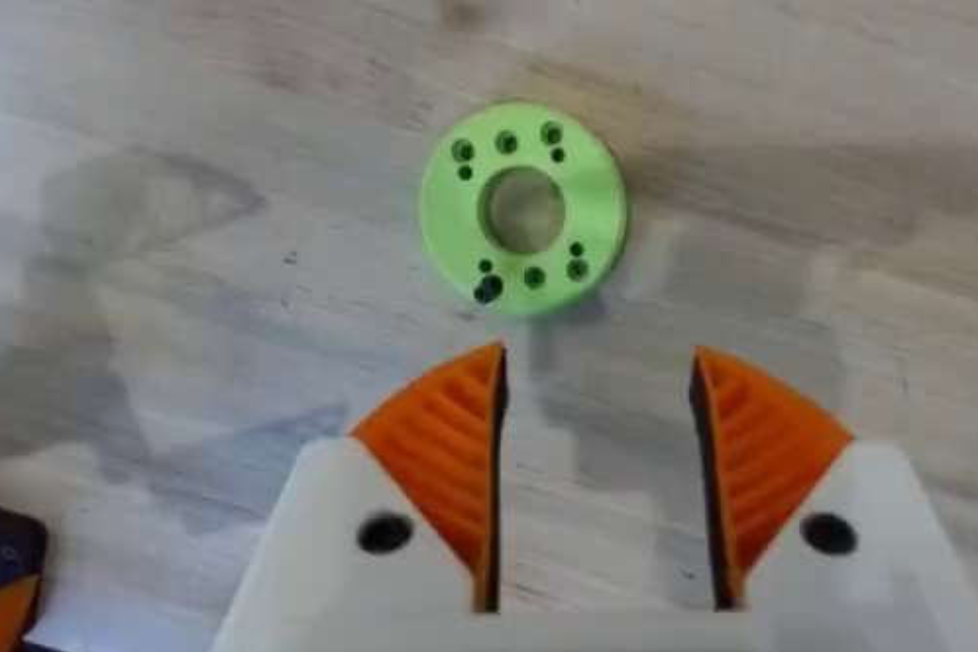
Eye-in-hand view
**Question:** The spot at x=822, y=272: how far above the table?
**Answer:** 0.0 centimeters

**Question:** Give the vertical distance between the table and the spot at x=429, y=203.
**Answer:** 1.8 centimeters

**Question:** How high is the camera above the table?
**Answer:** 32.7 centimeters

